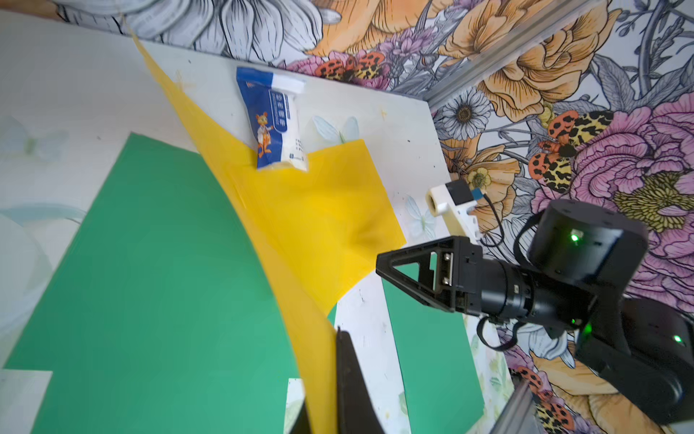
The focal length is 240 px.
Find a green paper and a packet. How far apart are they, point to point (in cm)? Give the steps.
Green paper: at (435, 354), depth ≈ 45.0 cm
Packet: at (268, 89), depth ≈ 34.0 cm
Offset in the image plane ≈ 49.2 cm
Depth offset = 45.0 − 34.0 = 11.0 cm
Total distance = √(offset in the image plane² + depth offset²) = √(49.2² + 11.0²) = 50.4 cm
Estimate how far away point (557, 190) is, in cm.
52.3
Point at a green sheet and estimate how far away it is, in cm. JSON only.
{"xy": [155, 332], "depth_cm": 23.7}
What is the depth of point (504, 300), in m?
0.236
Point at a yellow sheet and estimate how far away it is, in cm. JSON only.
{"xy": [319, 222], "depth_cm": 37.4}
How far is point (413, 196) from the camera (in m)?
0.524
